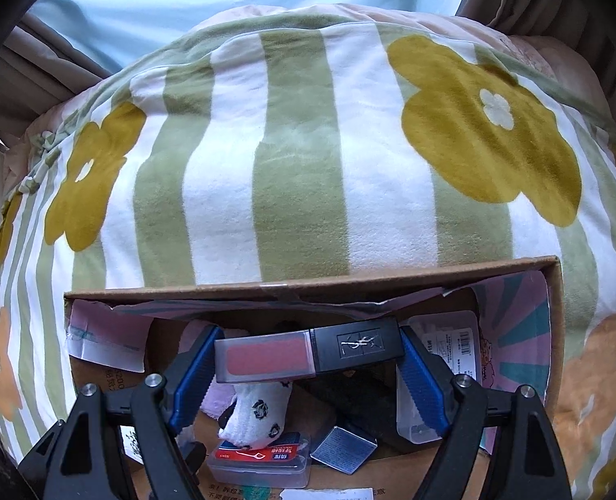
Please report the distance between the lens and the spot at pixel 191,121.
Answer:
24.4 centimetres
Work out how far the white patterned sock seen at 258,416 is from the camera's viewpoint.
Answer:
13.7 centimetres
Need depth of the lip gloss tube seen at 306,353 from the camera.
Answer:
9.3 centimetres
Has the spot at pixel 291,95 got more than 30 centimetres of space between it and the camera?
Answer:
No
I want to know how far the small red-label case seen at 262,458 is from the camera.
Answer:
13.1 centimetres
